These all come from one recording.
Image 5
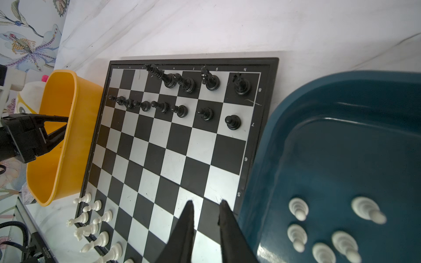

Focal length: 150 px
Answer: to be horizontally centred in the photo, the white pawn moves left.
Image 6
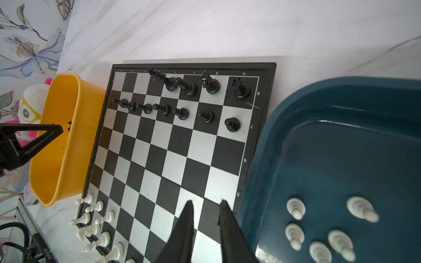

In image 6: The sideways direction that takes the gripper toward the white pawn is left.
